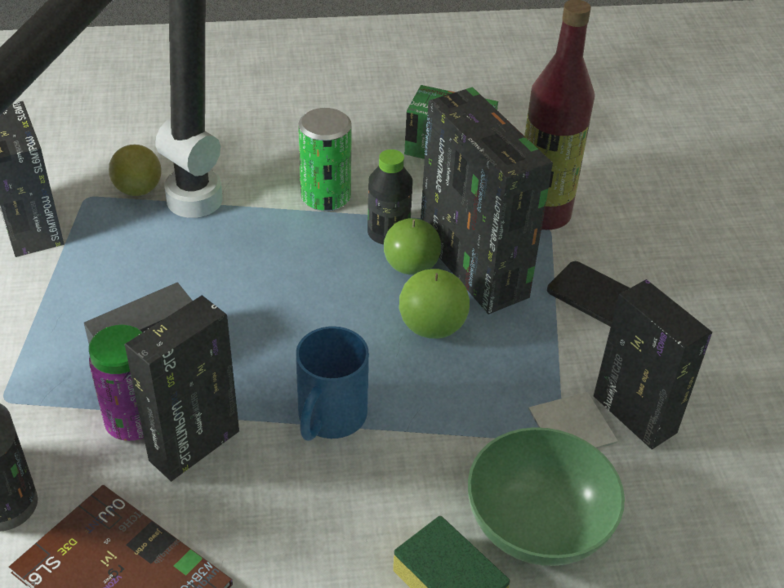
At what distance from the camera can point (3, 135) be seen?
1.275 meters

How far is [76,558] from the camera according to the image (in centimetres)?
104.2

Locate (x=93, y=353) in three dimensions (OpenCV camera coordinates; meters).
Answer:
(-0.293, 0.058, 1.079)

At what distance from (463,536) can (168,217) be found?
23.83 inches

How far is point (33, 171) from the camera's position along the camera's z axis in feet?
4.189

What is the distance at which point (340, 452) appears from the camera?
1.155m

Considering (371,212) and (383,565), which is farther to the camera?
(371,212)

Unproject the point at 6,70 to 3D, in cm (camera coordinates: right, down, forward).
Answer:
(-35.0, -20.2, 99.5)

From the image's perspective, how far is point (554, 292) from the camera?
1325mm

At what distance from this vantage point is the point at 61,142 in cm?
151.4

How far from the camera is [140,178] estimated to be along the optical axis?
1396 millimetres

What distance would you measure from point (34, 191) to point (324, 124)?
35.5cm

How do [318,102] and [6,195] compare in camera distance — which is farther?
[318,102]

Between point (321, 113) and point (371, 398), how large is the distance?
1.265 ft

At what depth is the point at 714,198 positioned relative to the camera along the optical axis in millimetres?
1473

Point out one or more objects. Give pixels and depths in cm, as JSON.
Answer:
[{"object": "book", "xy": [113, 552], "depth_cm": 104.8}, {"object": "mug", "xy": [331, 397], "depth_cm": 111.8}]

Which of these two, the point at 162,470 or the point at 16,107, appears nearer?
the point at 162,470

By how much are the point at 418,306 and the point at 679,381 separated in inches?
11.71
